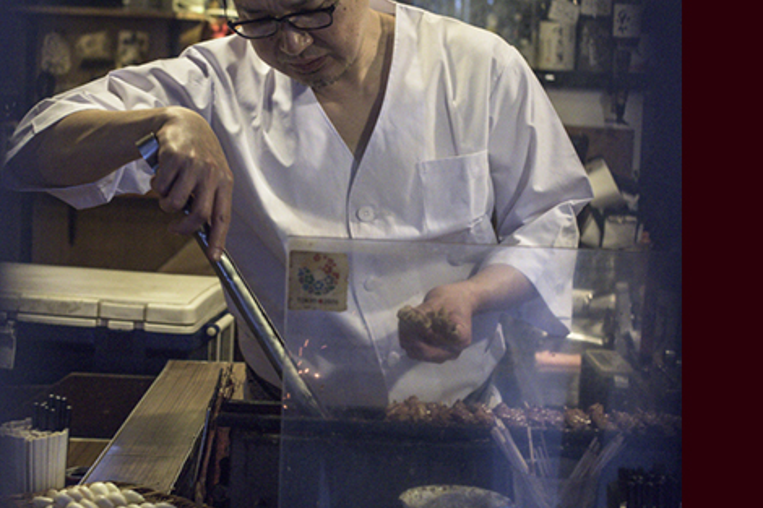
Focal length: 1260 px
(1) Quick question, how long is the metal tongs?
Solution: About 35 centimetres.
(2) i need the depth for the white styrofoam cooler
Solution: About 148 centimetres.
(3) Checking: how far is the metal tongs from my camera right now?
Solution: About 132 centimetres.
